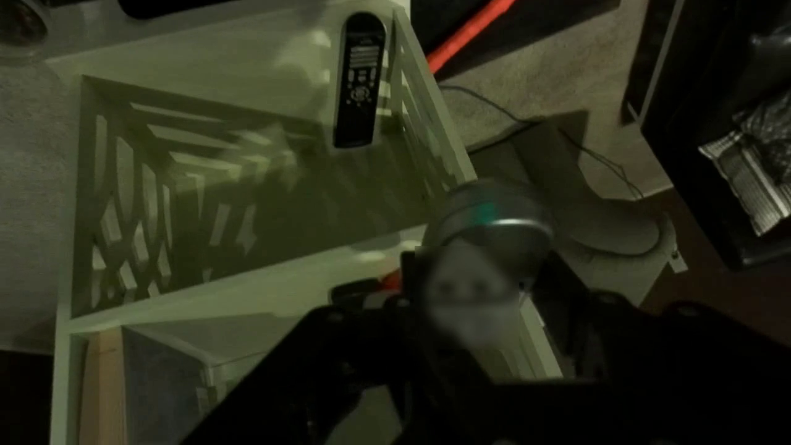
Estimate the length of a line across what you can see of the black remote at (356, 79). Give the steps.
Actual span ≈ 5.7 cm
Edges: (338, 78), (379, 82)
Span in the image = sqrt((379 - 338)^2 + (82 - 78)^2) = 41 px
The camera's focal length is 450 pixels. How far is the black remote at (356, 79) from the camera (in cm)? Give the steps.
Depth = focal length * actual span / span in the image = 450 * 5.7 / 41 = 62.6 cm
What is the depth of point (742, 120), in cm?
128.4
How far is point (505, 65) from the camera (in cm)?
145.7
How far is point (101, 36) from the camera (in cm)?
50.7
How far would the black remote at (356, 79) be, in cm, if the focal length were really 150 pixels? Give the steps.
Depth = focal length * actual span / span in the image = 150 * 5.7 / 41 = 20.9 cm
